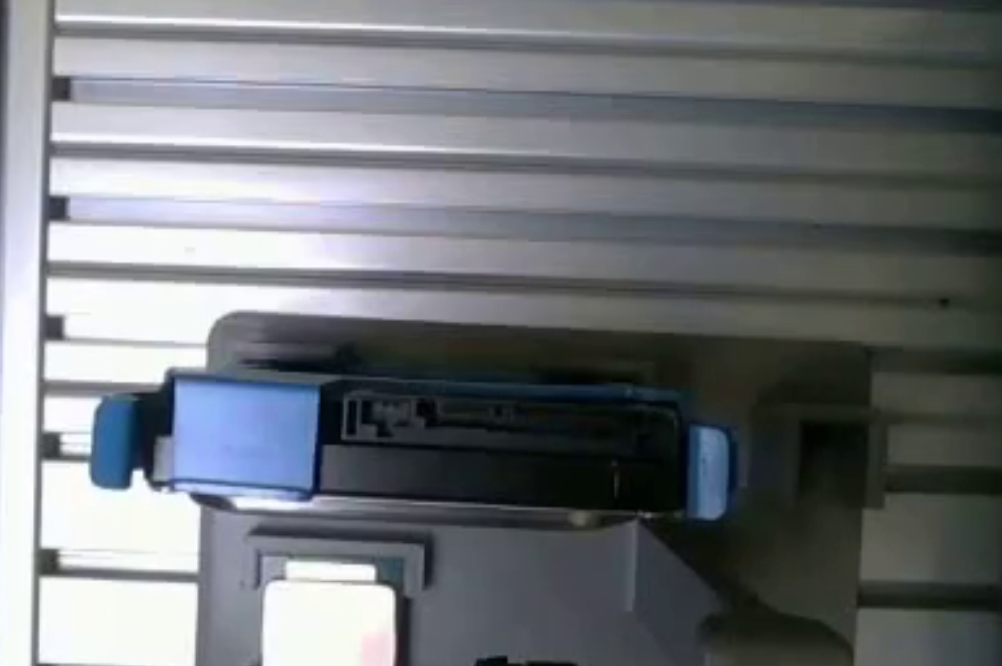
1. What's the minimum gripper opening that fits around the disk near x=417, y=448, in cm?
Just about 2.5 cm.
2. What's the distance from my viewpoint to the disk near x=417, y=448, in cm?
The camera is 18.6 cm from the disk near x=417, y=448.
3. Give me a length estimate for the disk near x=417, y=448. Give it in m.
About 0.110 m, I think.
